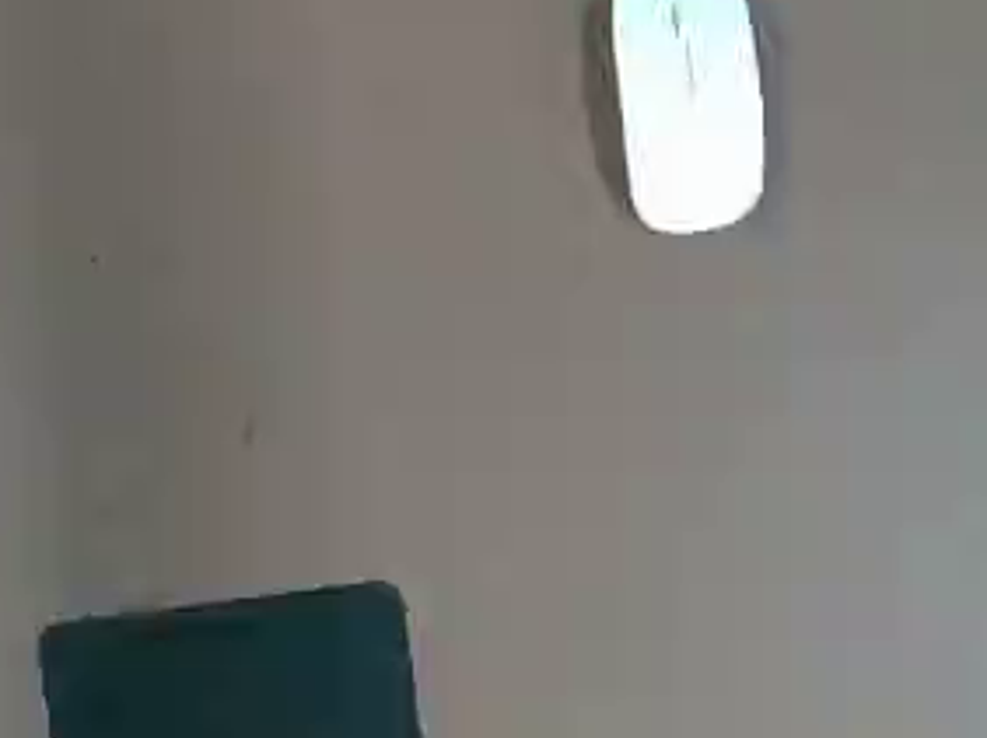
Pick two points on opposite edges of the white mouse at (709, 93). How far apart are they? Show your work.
Physical size ≈ 5.7 cm
Endpoints: (620, 103), (760, 88)
Apparent size = √((760 - 620)² + (103 - 88)²) = 141 px
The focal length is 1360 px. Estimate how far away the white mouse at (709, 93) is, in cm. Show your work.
Depth = focal length · physical size / apparent size = 1360 · 5.7 / 141 = 55.0 cm
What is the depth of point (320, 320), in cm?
58.5
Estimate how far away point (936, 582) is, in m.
0.588
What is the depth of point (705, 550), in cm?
58.9
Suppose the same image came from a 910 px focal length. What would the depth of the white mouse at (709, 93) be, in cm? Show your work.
Depth = focal length · physical size / apparent size = 910 · 5.7 / 141 = 36.8 cm
